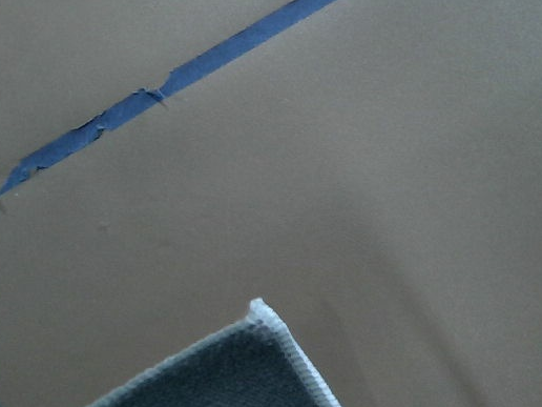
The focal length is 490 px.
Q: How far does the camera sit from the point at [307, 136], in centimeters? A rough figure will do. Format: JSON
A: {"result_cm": 21}
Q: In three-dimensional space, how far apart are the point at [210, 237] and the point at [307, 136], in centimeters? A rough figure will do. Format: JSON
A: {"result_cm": 6}
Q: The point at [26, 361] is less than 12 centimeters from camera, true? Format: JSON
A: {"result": false}
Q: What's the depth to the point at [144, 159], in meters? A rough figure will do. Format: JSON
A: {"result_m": 0.21}
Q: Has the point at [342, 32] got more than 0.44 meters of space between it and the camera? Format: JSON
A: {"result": false}
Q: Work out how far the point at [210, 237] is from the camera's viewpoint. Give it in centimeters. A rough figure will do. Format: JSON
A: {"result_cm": 21}
